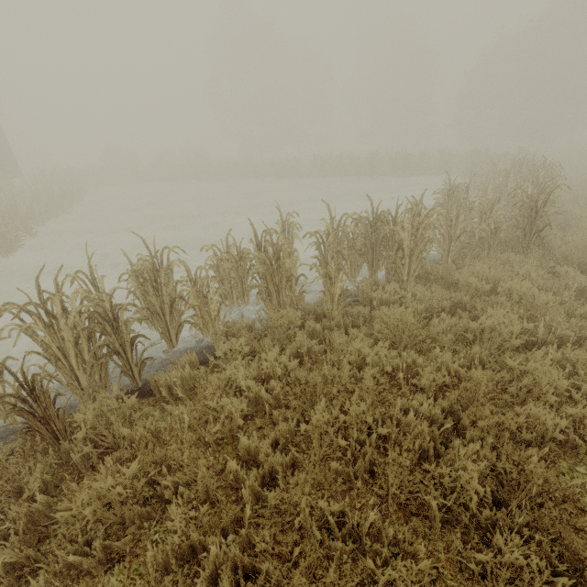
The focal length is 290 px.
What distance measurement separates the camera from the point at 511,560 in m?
2.03

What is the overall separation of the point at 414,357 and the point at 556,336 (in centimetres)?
229

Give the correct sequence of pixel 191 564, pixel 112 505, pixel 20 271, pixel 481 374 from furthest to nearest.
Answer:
pixel 20 271 → pixel 481 374 → pixel 112 505 → pixel 191 564

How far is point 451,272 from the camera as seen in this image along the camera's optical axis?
6.03m

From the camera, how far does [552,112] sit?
100 feet

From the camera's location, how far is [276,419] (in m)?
3.63

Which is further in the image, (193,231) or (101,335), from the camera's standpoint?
(193,231)

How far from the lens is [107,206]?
20250 millimetres

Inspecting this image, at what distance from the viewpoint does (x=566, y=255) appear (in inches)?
270

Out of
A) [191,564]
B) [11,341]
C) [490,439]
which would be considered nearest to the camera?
[191,564]

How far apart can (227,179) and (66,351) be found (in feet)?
92.3

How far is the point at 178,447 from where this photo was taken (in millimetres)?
3498

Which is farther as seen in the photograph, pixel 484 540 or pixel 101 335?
pixel 101 335

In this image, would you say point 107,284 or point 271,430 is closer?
point 271,430

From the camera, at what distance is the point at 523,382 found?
3.45 meters

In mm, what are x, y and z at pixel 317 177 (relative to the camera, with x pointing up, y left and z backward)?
(10457, -2191, -26453)

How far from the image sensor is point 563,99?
2950cm
